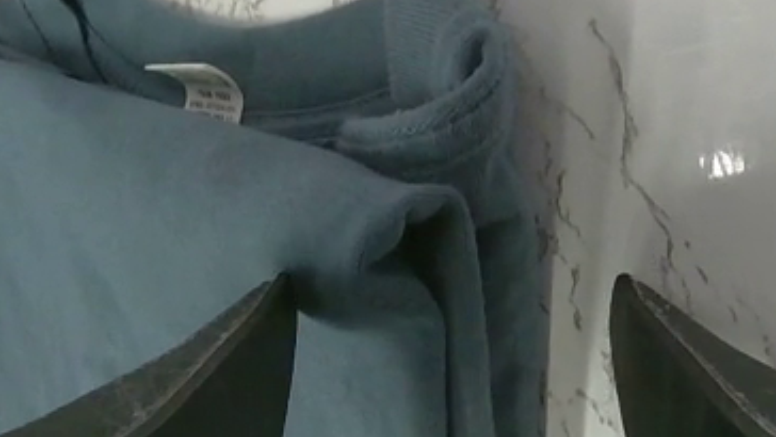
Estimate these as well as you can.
Q1. Which direction must the label at (214, 94) be moved, horizontally, to be centred in the photograph?
A1. right

Q2. Would a 12 centimeters forward shift leave the gripper's fingertips beyond the label at (214, 94)? Yes or no?
A2. yes

Q3. where is the cloth at (114, 212) relative to the label at (214, 94) in camera left/right, up/down, forward/back terms? Report lengths in cm. Count right and up and forward as positive.
A3. [-2.0, -3.0, -1.5]

